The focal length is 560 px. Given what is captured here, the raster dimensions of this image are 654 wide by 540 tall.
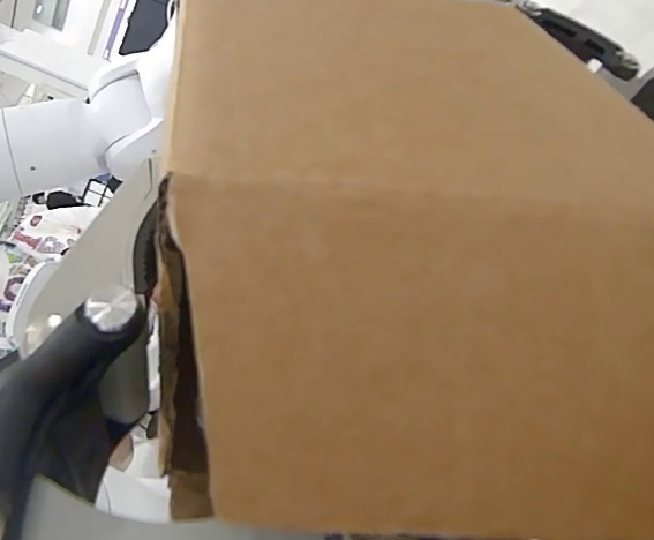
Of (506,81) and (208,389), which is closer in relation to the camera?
(208,389)

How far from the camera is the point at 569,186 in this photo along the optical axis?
0.265 ft

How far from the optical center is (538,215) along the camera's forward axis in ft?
0.248

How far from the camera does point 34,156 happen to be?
1.556 feet

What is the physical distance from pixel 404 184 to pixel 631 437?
3.8 cm

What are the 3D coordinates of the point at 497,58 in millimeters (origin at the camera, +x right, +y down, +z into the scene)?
(34, -41, 110)

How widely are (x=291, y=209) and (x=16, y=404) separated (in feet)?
0.140

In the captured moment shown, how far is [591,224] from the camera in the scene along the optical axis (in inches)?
3.04

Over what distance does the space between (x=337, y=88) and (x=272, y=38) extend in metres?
0.021

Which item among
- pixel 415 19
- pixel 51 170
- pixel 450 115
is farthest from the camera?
pixel 51 170

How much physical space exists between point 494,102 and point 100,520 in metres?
0.084

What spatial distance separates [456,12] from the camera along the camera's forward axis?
0.126m

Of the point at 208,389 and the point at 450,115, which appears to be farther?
the point at 450,115

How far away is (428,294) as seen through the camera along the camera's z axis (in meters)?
0.069

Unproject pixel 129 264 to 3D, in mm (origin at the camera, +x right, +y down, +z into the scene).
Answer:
(-33, 0, 90)

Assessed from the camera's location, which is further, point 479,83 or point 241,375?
point 479,83

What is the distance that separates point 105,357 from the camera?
0.254 ft

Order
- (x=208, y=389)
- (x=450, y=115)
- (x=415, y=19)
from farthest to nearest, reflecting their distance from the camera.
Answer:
(x=415, y=19), (x=450, y=115), (x=208, y=389)

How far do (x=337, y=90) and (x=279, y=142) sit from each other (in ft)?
0.068

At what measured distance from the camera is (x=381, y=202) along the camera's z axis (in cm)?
7.0

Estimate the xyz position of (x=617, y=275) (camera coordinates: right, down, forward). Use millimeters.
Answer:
(35, 0, 76)

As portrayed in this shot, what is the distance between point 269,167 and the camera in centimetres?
7.0
